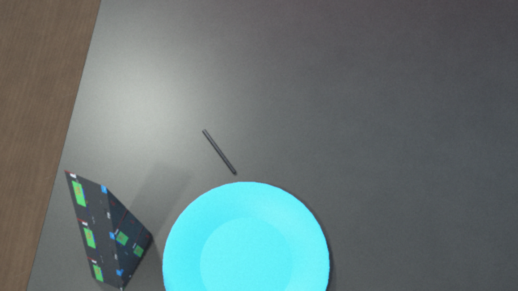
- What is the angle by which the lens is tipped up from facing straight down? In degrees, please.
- About 22 deg
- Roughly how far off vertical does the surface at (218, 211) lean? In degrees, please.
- About 71 deg
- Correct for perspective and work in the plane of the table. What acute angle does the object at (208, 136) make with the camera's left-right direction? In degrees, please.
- About 55 deg
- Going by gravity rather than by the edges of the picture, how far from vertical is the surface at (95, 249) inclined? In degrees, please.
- About 21 deg
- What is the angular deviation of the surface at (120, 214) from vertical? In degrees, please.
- About 0 deg
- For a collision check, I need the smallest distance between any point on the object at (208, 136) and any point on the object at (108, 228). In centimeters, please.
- About 13 cm
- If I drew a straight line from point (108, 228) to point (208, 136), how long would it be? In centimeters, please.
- About 21 cm
